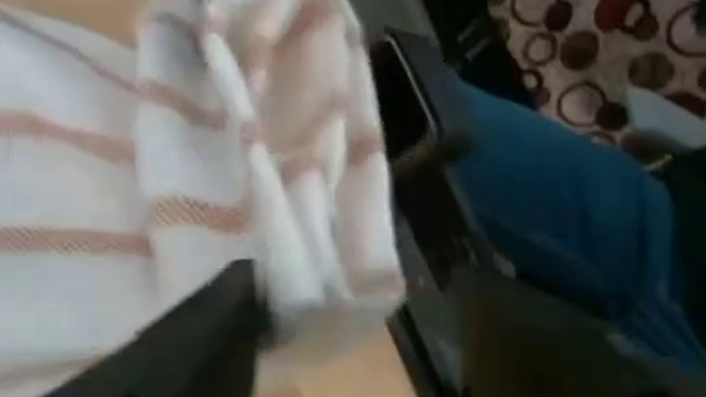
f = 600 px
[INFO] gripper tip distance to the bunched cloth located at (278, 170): 3 cm
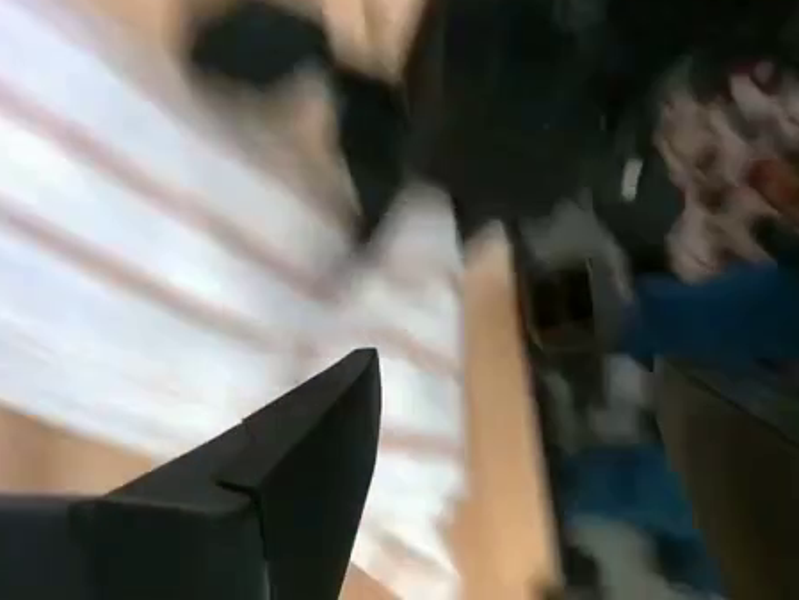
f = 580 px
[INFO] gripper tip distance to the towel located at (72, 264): 16 cm
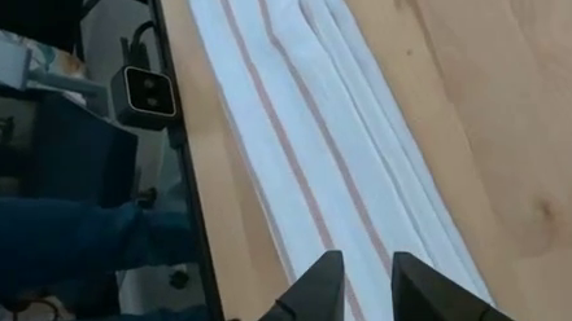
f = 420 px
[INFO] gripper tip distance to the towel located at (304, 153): 21 cm
